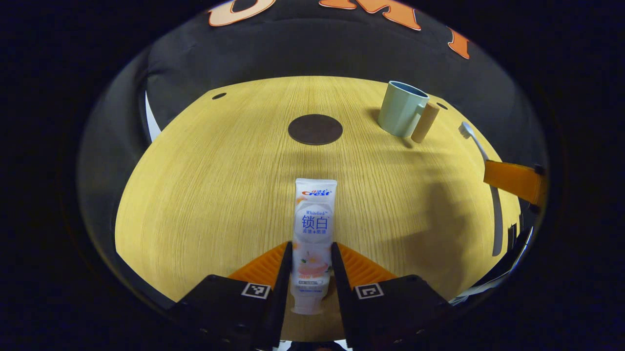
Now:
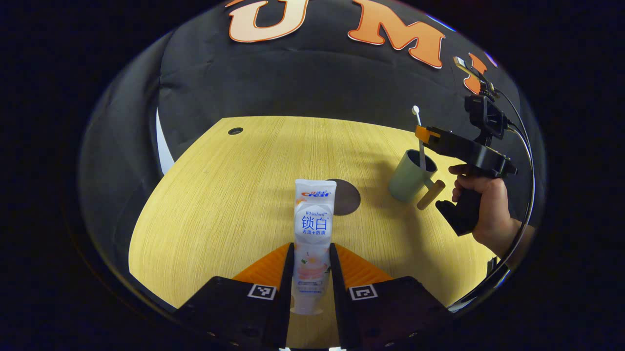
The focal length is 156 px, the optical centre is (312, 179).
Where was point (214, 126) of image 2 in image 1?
[199, 98]
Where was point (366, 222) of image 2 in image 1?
[350, 157]
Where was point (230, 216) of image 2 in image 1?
[199, 165]
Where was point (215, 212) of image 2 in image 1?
[187, 164]
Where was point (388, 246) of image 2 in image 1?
[382, 187]
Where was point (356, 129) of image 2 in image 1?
[342, 84]
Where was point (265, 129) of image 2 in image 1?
[247, 92]
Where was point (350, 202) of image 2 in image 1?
[330, 138]
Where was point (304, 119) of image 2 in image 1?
[287, 80]
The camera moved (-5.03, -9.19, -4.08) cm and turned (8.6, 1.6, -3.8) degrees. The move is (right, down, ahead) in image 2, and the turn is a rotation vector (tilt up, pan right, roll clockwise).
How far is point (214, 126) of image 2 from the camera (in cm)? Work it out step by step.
In image 1: (199, 98)
Lens distortion: too large to triangulate
Estimated depth ≈ 53.4 cm
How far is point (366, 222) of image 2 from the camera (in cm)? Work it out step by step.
In image 1: (350, 157)
Lens distortion: too large to triangulate
Estimated depth ≈ 27.8 cm
